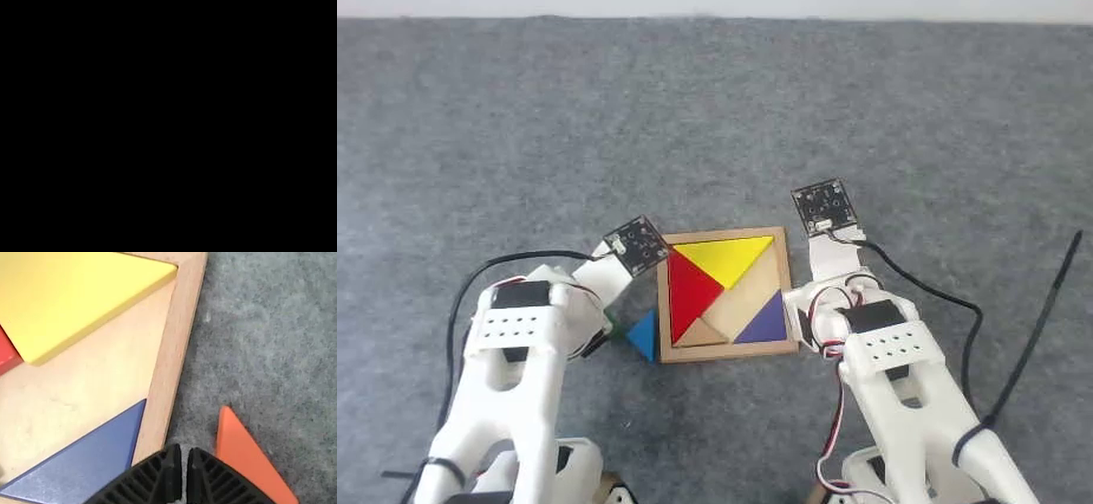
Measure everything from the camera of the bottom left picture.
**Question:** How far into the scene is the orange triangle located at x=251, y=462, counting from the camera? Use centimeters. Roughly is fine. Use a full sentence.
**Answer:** The orange triangle located at x=251, y=462 is at a depth of 14 cm.

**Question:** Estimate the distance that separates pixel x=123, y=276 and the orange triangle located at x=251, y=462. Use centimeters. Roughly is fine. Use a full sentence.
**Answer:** The 3D distance between pixel x=123, y=276 and the orange triangle located at x=251, y=462 comes to 9 cm.

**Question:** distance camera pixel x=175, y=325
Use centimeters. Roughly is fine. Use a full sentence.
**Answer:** Pixel x=175, y=325 lies at roughly 15 cm from the camera.

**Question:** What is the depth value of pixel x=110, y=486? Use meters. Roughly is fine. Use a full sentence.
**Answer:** Pixel x=110, y=486 lies at roughly 0.10 m from the camera.

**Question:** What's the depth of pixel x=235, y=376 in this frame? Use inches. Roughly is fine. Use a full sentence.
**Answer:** Seen from the camera, pixel x=235, y=376 lies at a depth of 6 in.

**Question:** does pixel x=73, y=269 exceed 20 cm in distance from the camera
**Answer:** nope

